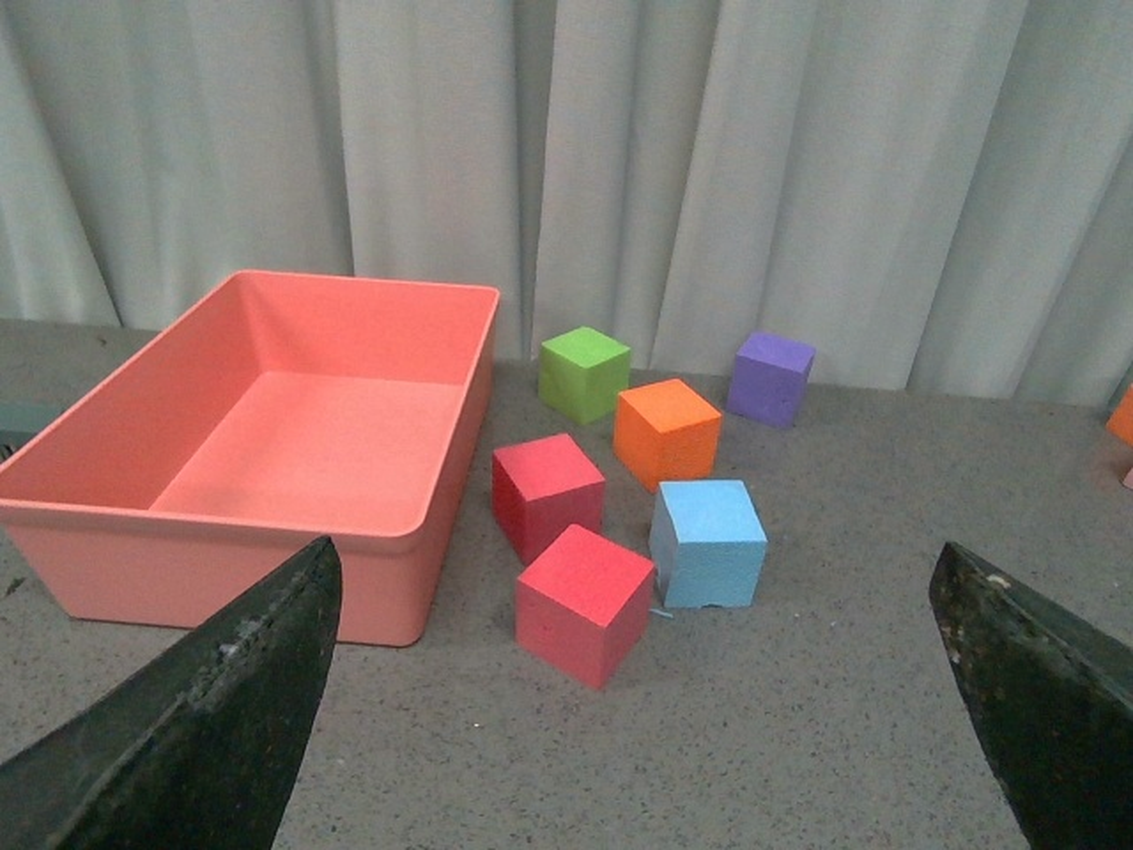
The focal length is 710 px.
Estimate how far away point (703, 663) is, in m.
0.43
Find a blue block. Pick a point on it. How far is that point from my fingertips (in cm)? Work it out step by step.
Where the fingertips would meet: at (636, 563), depth ≈ 10.2 cm
Blue block: at (709, 542), depth ≈ 43.2 cm
Forward = object depth − fingertip depth = 43.2 − 10.2 = 33.0 cm
Right of the fingertips ≈ 7.8 cm
Down from the fingertips ≈ 4.7 cm
Distance = √(forward² + right² + down²) = √(33.0² + 7.8² + 4.7²) = 34.2 cm
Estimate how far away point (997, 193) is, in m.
0.63
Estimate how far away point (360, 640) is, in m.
0.42
